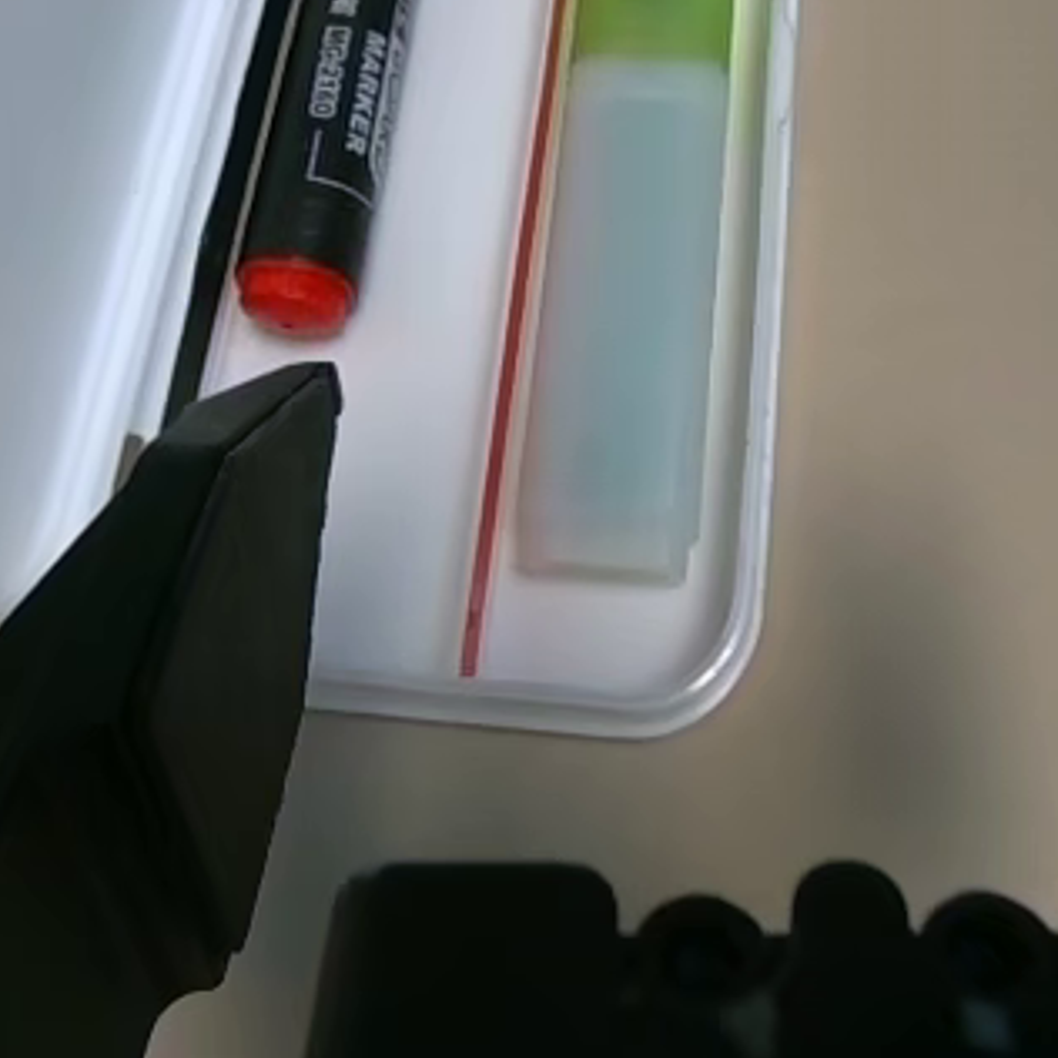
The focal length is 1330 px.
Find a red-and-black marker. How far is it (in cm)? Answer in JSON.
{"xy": [326, 155], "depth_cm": 19.8}
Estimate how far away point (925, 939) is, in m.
0.06
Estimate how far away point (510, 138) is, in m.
0.21
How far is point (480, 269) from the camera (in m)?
0.20
